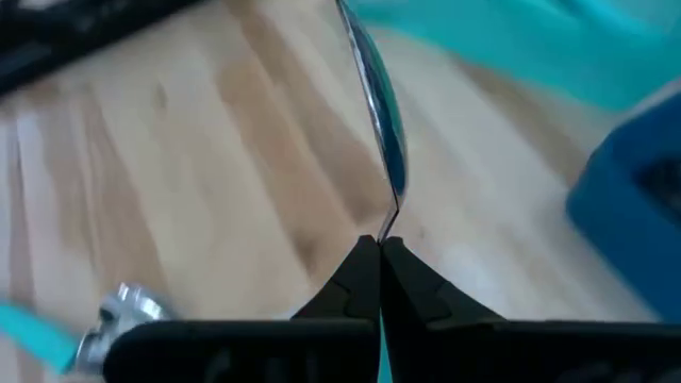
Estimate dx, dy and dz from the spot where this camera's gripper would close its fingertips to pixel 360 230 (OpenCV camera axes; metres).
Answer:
(0.000, 0.006, 0.120)

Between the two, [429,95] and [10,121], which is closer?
[429,95]

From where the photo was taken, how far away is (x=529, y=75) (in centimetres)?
25.5

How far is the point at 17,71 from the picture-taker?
1.062 ft

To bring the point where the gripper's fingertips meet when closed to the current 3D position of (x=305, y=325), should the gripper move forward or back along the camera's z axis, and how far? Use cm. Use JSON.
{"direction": "back", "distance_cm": 7.2}

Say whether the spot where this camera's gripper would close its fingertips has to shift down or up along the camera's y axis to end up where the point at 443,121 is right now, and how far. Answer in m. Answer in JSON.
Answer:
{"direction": "up", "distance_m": 0.071}

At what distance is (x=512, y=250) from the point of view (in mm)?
211

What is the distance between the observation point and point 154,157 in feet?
0.908

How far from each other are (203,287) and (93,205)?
121 millimetres

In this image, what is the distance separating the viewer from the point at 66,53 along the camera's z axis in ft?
1.077

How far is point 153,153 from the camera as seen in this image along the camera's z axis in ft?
0.913

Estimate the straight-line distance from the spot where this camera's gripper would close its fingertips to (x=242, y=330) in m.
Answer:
0.077

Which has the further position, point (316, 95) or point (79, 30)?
point (79, 30)

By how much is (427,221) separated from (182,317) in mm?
169

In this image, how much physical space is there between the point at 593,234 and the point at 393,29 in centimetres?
21.8

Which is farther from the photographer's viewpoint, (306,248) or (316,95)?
(316,95)

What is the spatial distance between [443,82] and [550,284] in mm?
161

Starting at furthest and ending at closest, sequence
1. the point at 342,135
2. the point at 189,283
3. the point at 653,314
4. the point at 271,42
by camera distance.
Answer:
the point at 271,42 > the point at 342,135 > the point at 189,283 > the point at 653,314

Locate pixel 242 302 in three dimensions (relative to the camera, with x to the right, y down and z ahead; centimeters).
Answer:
(-6.5, 7.0, 22.0)

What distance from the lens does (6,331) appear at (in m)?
0.223

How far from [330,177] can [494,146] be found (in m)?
0.117

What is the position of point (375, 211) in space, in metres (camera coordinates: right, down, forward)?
(0.020, 0.012, 0.233)

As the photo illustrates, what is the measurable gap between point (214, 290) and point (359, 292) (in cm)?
18.5

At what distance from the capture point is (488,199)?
0.740ft

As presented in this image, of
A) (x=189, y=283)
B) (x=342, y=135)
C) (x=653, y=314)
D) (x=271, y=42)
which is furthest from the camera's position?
(x=271, y=42)

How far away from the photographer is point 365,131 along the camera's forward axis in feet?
0.852

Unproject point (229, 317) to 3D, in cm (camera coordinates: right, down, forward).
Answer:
(-7.3, 7.8, 21.6)
